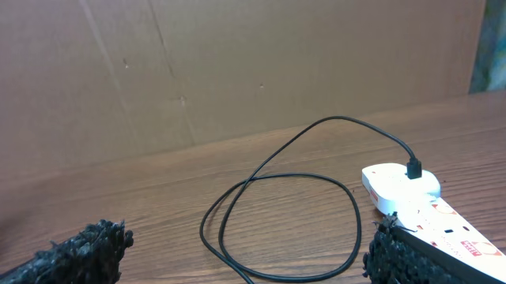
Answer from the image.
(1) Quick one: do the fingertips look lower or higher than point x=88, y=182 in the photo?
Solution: lower
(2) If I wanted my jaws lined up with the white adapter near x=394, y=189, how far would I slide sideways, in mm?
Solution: right: 163
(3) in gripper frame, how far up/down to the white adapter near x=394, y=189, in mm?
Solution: down: 101
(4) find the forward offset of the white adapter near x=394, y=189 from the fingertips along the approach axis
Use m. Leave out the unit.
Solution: 0.171
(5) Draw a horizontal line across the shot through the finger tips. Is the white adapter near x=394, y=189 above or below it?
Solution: above
